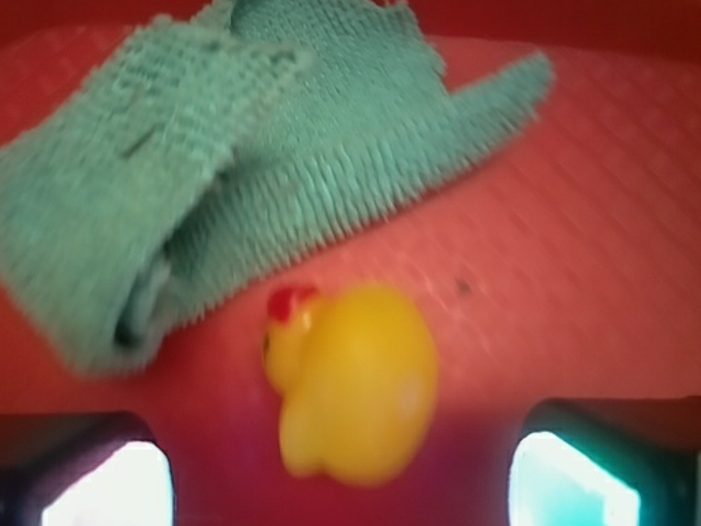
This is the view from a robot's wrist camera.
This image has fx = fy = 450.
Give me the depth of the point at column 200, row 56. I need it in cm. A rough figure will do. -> Somewhere near 6 centimeters.
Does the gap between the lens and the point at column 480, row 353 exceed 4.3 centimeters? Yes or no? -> yes
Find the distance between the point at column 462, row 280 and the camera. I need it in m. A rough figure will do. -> Estimated at 0.10 meters.
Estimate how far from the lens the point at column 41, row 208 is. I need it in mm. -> Approximately 69 millimeters.
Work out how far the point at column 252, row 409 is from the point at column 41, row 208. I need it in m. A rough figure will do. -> Best guess: 0.05 meters.
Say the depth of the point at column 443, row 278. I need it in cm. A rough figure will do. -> Roughly 9 centimeters from the viewpoint.
